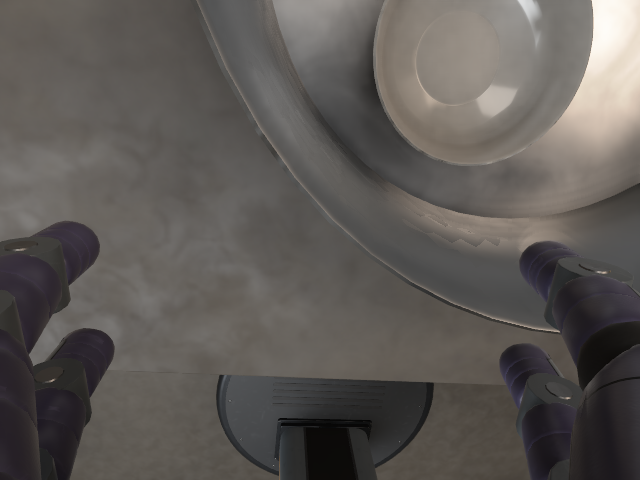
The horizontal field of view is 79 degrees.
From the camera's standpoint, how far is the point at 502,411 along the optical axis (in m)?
1.450

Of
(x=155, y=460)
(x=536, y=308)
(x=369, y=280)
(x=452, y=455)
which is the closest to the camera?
(x=536, y=308)

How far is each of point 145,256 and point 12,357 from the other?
0.267 m

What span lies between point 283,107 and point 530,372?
15.7 cm

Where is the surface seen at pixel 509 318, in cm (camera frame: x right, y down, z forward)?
(10.4, 4.3, 21.3)

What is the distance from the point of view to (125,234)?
1.022ft

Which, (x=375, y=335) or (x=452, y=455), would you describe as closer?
(x=375, y=335)

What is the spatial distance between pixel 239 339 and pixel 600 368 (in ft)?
1.017

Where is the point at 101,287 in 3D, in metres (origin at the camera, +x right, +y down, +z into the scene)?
(-0.183, 0.040, 0.325)

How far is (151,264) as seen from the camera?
32.2cm

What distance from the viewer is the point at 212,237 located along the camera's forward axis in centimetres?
31.9

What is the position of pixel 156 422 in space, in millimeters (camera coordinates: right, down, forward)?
(-563, 628, 1332)

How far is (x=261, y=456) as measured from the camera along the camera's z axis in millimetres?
1082

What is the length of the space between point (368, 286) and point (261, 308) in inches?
3.83

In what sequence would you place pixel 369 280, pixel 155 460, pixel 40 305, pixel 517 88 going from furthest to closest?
pixel 155 460, pixel 369 280, pixel 517 88, pixel 40 305

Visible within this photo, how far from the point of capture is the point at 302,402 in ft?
3.384

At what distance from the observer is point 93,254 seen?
13.7 centimetres

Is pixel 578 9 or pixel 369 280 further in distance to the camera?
pixel 369 280

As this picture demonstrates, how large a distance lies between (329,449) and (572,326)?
1016 mm

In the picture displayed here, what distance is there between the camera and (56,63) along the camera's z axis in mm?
267

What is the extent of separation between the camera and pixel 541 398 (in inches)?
4.96

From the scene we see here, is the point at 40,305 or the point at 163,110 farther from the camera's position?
the point at 163,110
